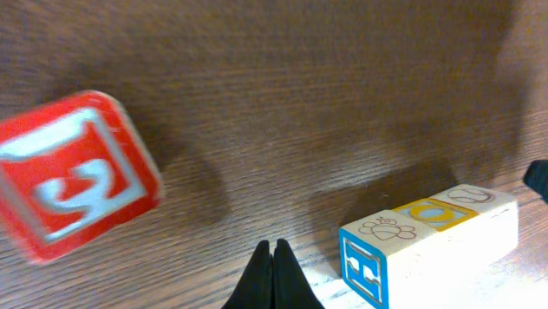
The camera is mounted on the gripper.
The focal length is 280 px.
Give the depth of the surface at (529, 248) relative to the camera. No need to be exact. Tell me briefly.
Roughly 22 cm.
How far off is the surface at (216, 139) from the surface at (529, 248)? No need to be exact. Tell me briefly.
I get 26 cm.
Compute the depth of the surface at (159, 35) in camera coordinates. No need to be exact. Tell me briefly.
Roughly 9 cm.
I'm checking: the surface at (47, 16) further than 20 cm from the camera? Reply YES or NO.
NO
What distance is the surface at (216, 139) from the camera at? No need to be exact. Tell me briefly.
The depth is 10 cm.
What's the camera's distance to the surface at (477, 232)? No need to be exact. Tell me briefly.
About 13 cm.
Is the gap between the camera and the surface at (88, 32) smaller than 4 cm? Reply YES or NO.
NO
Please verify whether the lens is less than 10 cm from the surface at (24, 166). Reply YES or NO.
YES
